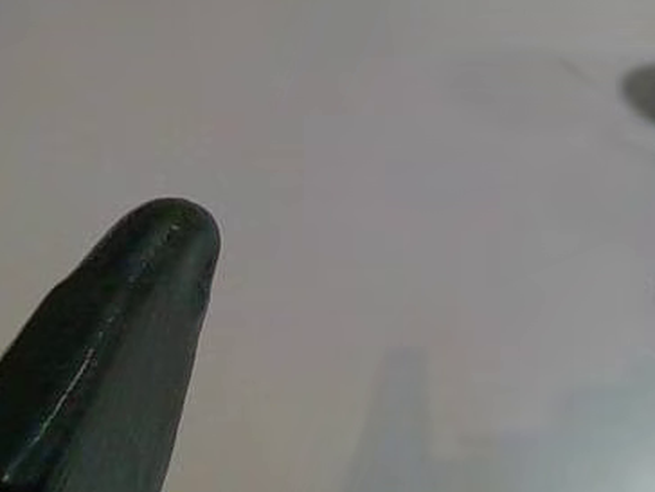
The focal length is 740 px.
range to the spot at (427,327): 9.3 in
camera range to the spot at (92,269): 3.3 in
the spot at (459,109) z-depth: 13.7 in
the spot at (571,440) depth: 8.0 in
point-to-point distance the spot at (459,109)–the spot at (454,67): 1.8 in
the spot at (454,67) camera depth: 15.0 in
